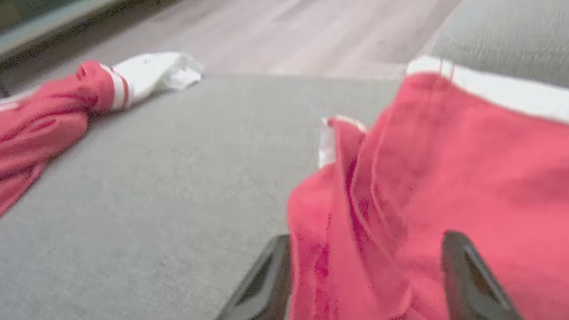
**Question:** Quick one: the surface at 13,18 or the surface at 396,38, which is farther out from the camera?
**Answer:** The surface at 13,18.

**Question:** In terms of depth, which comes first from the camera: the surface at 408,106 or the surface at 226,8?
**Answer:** The surface at 408,106.

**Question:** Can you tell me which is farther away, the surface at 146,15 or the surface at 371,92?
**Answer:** The surface at 146,15.

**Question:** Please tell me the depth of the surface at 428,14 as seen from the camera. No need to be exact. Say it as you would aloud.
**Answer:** One hundred fifty-one centimetres.

